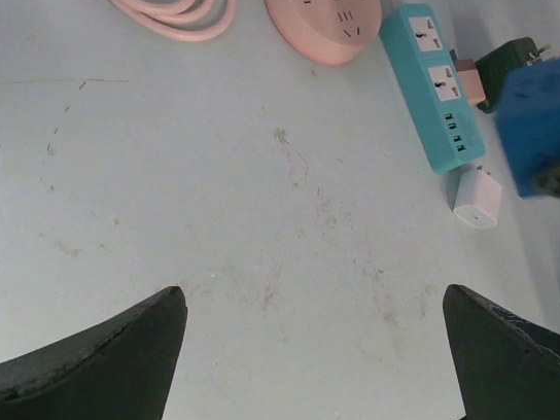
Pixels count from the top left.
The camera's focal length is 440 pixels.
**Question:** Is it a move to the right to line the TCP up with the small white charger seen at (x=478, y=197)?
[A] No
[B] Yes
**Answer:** B

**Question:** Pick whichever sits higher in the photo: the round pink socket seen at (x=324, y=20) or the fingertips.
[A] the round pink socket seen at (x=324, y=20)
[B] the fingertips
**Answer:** A

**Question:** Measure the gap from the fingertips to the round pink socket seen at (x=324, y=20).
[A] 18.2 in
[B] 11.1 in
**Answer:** B

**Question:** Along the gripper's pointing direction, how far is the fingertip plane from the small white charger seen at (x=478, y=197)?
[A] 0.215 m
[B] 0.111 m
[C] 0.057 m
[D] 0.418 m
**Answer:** A

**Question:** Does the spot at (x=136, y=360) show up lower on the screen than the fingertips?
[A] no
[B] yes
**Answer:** B

